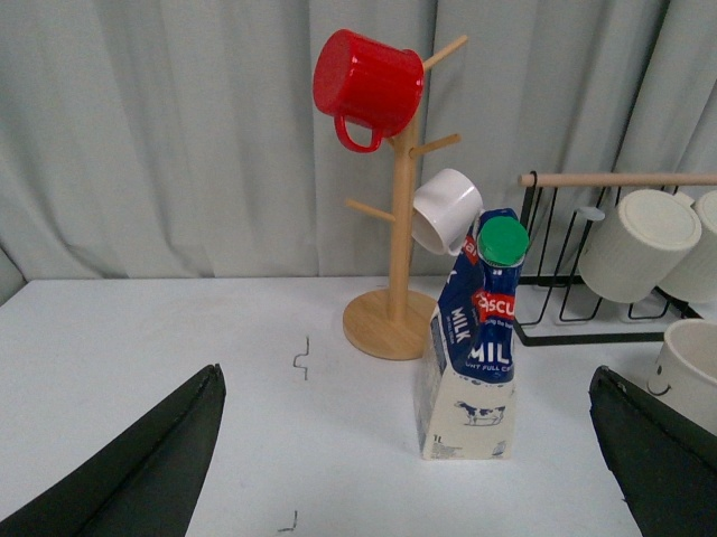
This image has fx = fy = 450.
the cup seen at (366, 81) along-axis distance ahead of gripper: 28 centimeters
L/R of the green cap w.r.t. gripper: right
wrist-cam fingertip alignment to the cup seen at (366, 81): left 0 centimeters, up 3 centimeters
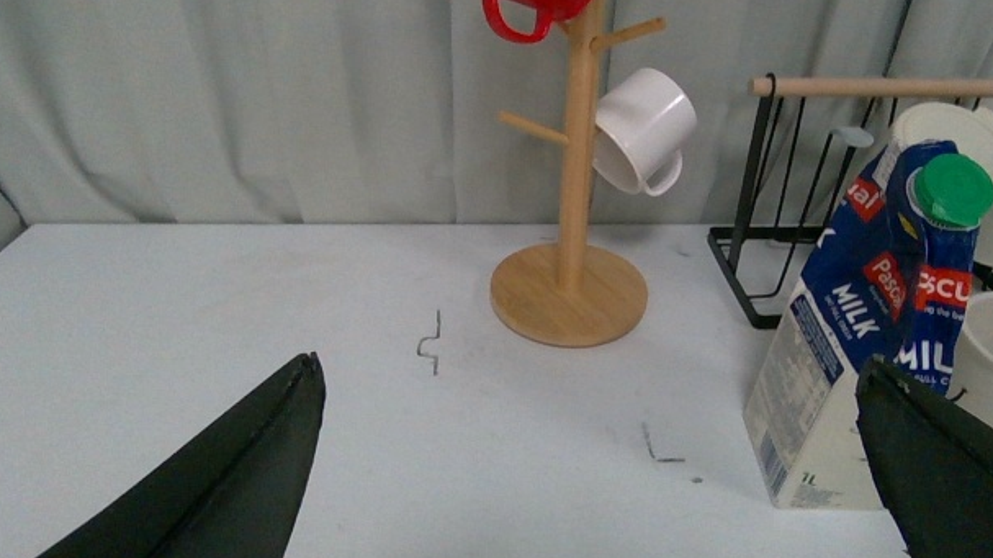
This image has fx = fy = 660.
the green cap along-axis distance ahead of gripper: 16 centimeters
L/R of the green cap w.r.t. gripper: right
